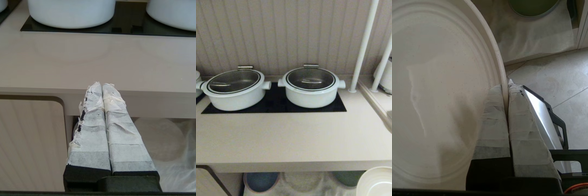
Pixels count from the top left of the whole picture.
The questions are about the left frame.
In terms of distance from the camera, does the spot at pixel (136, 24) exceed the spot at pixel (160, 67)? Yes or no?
yes

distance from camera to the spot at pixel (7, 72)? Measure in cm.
40.8 cm

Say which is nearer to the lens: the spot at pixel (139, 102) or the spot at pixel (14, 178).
the spot at pixel (139, 102)

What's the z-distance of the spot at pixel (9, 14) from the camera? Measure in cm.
66.1 cm

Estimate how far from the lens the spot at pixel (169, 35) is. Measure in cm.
60.8 cm

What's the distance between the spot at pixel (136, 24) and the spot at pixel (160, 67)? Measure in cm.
27.0 cm

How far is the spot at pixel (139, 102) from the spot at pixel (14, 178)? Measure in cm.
61.1 cm

